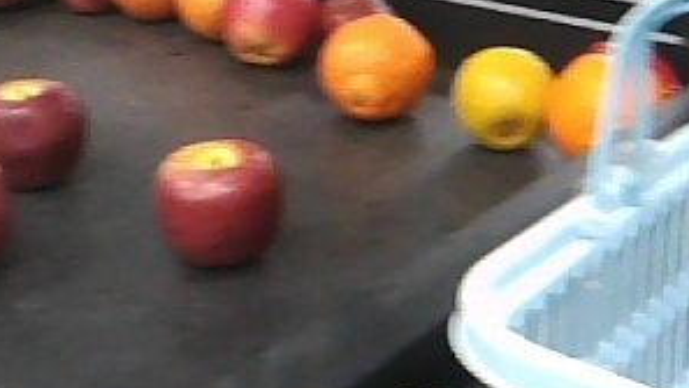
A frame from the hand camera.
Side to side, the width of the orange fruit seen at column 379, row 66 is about 9.4 centimetres.
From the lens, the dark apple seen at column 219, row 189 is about 70.8 centimetres away.
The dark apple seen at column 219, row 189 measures 7.7 centimetres across.
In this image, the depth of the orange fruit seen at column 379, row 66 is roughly 96.6 centimetres.
